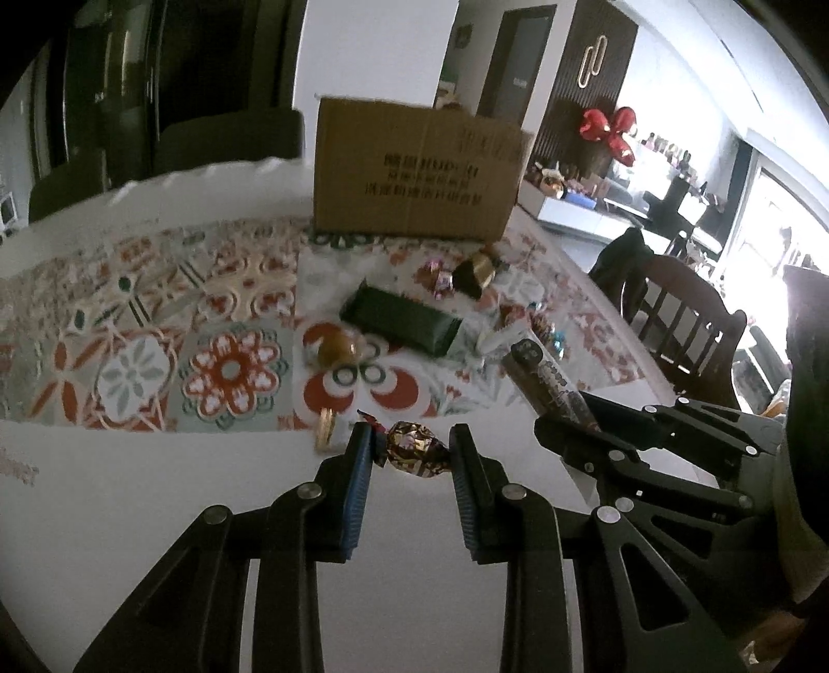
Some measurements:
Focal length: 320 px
What distance separates the small foil candy located at x=413, y=447 from the dark green packet located at x=410, y=323? Answer in inches. Digits only. -> 5.5
how far away is the cardboard box from the camera in this shot
Answer in inches. Digits only. -> 11.1
I'm trying to tell which is farther from the camera, the dark green packet or the small foil candy located at x=413, y=447. -> dark green packet
Longest visible extent of the dark green packet? Answer in inches. Digits only. -> 3.4
